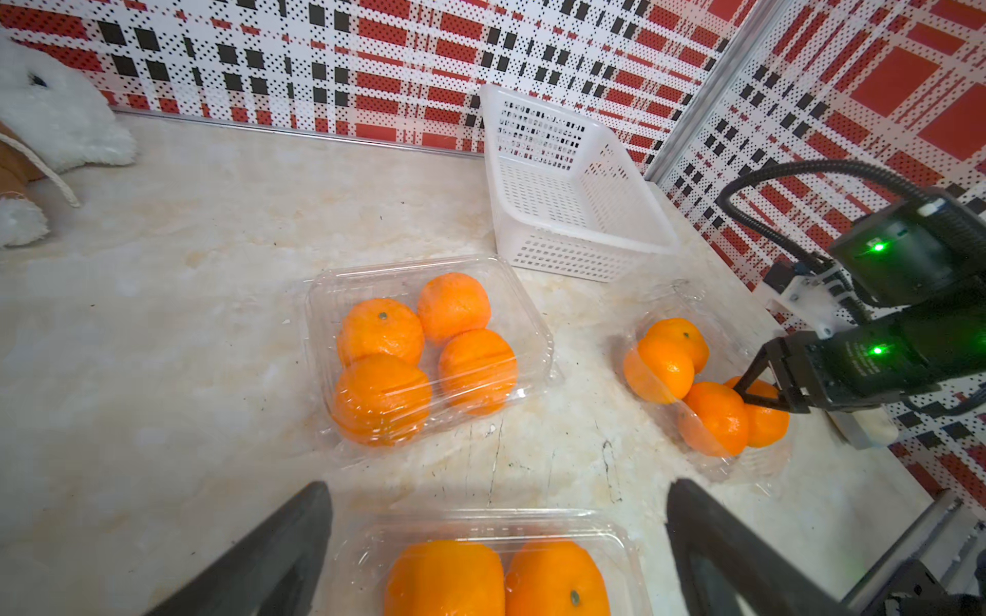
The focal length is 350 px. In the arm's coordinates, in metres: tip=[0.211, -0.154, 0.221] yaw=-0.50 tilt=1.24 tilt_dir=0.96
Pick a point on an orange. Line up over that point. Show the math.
Orange: pixel (447, 576)
Spot straight below the gripper: (418, 582)
Error right in the image ≈ 0.016 m
Error up in the image ≈ 0.003 m
Image right, in the arm's axes = (cos(yaw), sin(yaw)) = (cos(-0.50), sin(-0.50)) = (0.878, -0.479)
Image up, in the arm's axes = (-sin(yaw), cos(yaw)) = (0.479, 0.878)
Move = error right * image right + error up * image up = 0.016 * (0.878, -0.479) + 0.003 * (0.479, 0.878) = (0.015, -0.005) m
Target = tip + move = (0.211, -0.154) + (0.015, -0.005) = (0.226, -0.159) m
Distance to move = sqrt(0.015^2 + (-0.005)^2) = 0.016 m
Lined up before the move (within 0.02 m)? 0.016 < 0.02, so yes
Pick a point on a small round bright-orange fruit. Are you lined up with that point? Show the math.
Small round bright-orange fruit: pixel (453, 302)
Spot straight below the gripper: (418, 582)
Error right in the image ≈ 0.000 m
Error up in the image ≈ 0.200 m
Image right, in the arm's axes = (cos(yaw), sin(yaw)) = (cos(-0.50), sin(-0.50)) = (0.878, -0.479)
Image up, in the arm's axes = (-sin(yaw), cos(yaw)) = (0.479, 0.878)
Move = error right * image right + error up * image up = 0.000 * (0.878, -0.479) + 0.200 * (0.479, 0.878) = (0.096, 0.176) m
Target = tip + move = (0.211, -0.154) + (0.096, 0.176) = (0.307, 0.022) m
Distance to move = sqrt(0.096^2 + 0.176^2) = 0.200 m
Lined up (within 0.02 m)? 0.200 >= 0.02, so no
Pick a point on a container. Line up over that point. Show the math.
Container: pixel (505, 529)
Spot straight below the gripper: (418, 582)
Error right in the image ≈ 0.073 m
Error up in the image ≈ 0.042 m
Image right, in the arm's axes = (cos(yaw), sin(yaw)) = (cos(-0.50), sin(-0.50)) = (0.878, -0.479)
Image up, in the arm's axes = (-sin(yaw), cos(yaw)) = (0.479, 0.878)
Move = error right * image right + error up * image up = 0.073 * (0.878, -0.479) + 0.042 * (0.479, 0.878) = (0.084, 0.002) m
Target = tip + move = (0.211, -0.154) + (0.084, 0.002) = (0.295, -0.152) m
Distance to move = sqrt(0.084^2 + 0.002^2) = 0.084 m
Lined up before the move (within 0.02 m)? 0.084 >= 0.02, so no
